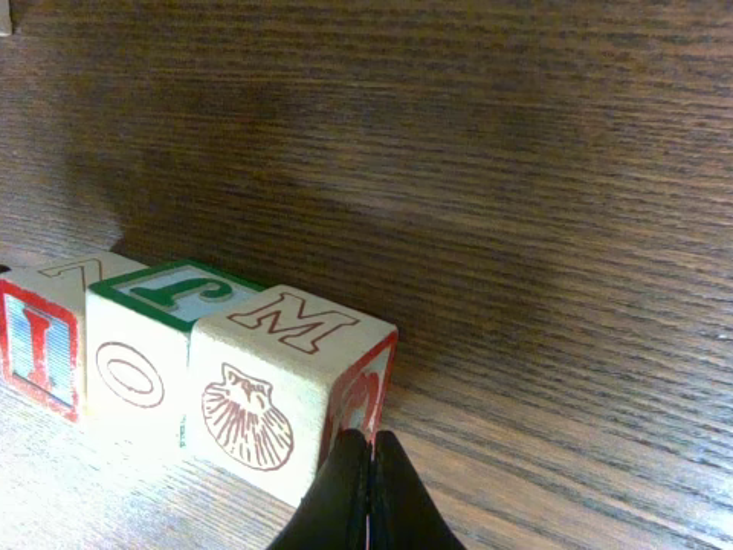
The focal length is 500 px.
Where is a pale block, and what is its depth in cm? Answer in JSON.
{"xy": [38, 291], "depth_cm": 11.0}
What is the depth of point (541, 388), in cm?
9.8
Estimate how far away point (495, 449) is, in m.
0.10
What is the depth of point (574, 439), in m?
0.10
